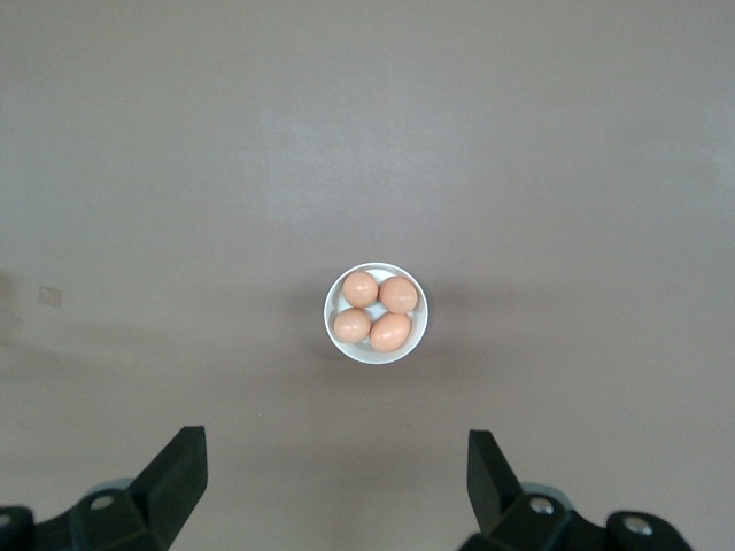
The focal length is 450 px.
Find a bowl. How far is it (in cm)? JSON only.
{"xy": [361, 350], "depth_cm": 52.7}
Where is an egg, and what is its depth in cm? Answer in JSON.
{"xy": [388, 333], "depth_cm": 51.1}
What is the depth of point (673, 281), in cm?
55.8
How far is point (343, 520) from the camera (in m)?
0.600
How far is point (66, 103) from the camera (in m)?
0.527
